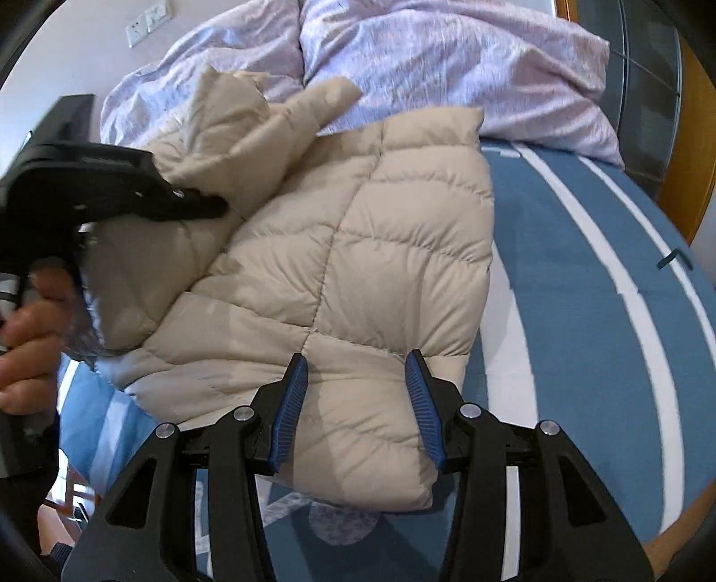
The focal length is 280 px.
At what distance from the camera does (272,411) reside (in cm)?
7.5

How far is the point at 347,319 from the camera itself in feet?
0.380

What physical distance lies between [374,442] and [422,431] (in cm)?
1.7

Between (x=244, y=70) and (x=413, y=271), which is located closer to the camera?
(x=413, y=271)

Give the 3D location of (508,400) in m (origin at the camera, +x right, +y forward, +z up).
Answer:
(0.074, 0.112, -0.054)

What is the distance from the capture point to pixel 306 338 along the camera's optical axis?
0.386ft

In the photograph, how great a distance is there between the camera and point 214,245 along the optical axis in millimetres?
141

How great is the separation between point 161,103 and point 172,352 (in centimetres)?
60.2

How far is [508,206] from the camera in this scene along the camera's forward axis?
0.219 m

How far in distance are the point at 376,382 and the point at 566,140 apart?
47.1 cm

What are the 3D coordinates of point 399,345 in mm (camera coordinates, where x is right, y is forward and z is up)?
(18, 115, -23)

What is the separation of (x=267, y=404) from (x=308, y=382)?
0.105 feet

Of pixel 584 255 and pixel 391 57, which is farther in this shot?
pixel 391 57

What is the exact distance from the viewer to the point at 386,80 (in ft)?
1.054

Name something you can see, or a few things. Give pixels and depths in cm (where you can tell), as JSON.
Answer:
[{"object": "blue white-striped bed", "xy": [582, 314], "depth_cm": 13.3}, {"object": "cream quilted puffer jacket", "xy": [358, 268]}]

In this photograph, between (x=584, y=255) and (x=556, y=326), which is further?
(x=584, y=255)

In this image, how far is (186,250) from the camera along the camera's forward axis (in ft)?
0.414

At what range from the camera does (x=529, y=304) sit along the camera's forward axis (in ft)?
0.481
